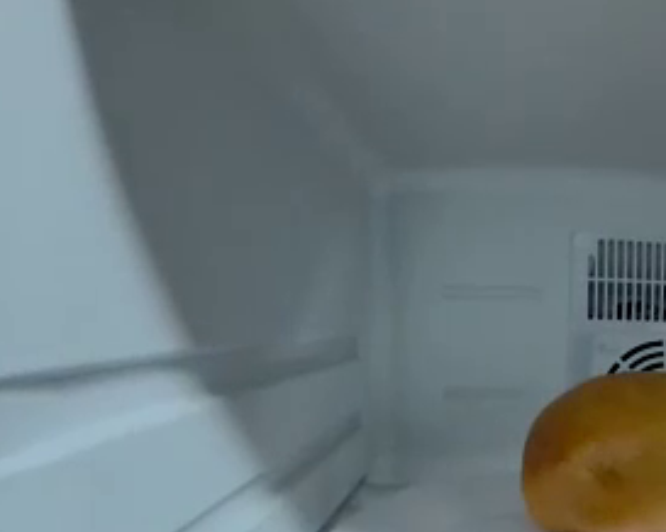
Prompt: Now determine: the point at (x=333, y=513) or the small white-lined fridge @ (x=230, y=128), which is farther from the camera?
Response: The point at (x=333, y=513)

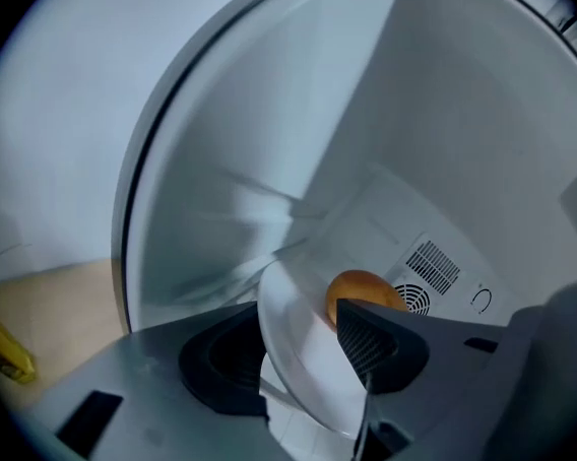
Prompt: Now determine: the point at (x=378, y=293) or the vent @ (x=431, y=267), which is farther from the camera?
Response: The vent @ (x=431, y=267)

